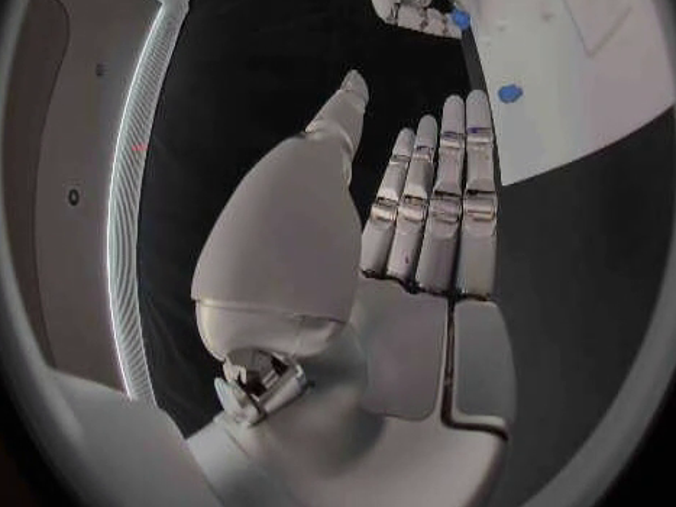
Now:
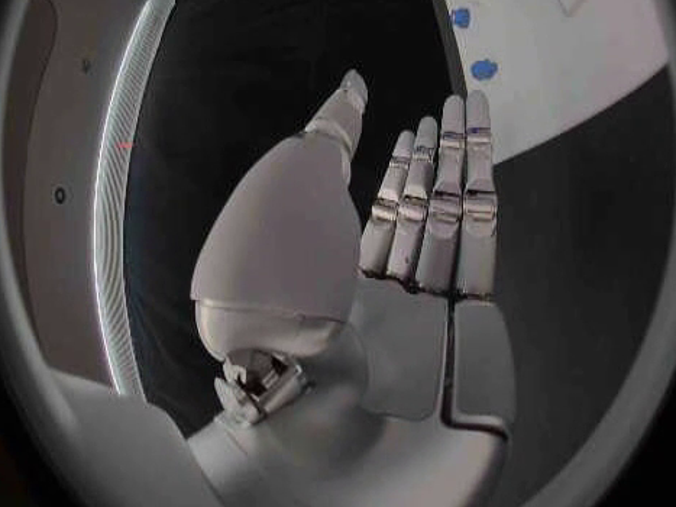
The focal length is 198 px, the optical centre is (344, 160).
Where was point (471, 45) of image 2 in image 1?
[496, 69]
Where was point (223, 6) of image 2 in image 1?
[237, 13]
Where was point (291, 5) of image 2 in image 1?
[306, 14]
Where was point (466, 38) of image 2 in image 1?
[490, 60]
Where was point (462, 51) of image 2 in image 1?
[487, 73]
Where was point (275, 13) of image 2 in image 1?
[290, 22]
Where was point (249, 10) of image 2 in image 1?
[264, 18]
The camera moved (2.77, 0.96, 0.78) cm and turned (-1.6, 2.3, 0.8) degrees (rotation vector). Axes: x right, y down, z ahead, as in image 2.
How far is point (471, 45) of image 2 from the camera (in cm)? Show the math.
Match in image 1: (496, 69)
Lens distortion: too large to triangulate
Depth ≈ 20.3 cm
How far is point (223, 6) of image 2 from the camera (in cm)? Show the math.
Match in image 1: (237, 13)
Lens distortion: too large to triangulate
Depth ≈ 96.1 cm
